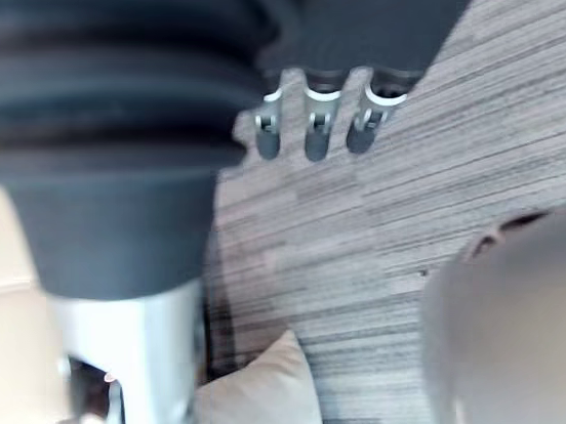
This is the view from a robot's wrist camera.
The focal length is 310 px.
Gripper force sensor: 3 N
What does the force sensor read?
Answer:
3 N
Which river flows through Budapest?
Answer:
The Danube
Where along the depth axis is the point at x=172, y=411, counting from the camera? A rough figure will do.
Answer:
61mm
Out of the point at x=410, y=176 and the spot located at x=265, y=410, which is closer in?
Answer:
The spot located at x=265, y=410
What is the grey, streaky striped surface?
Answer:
It looks like a floor, possibly carpeted.
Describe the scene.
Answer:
A blurry close view shows dark, ribbed robot hardware with a silver section on the left, and three metallic finger-like parts at the top. Below is a grey floor with a streaky, striped pattern. A pale, pointed, cushion-like shape is at the bottom, and a smooth beige-grey rounded object is at the right edge.
Does the point at x=445, y=352 appear closer to the camera than the point at x=559, y=349 in this picture? True or false?
Answer:
False
Does the point at x=311, y=184 lie beyond 300mm of the camera? True or false?
Answer:
True
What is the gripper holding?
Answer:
Nothing that can be seen
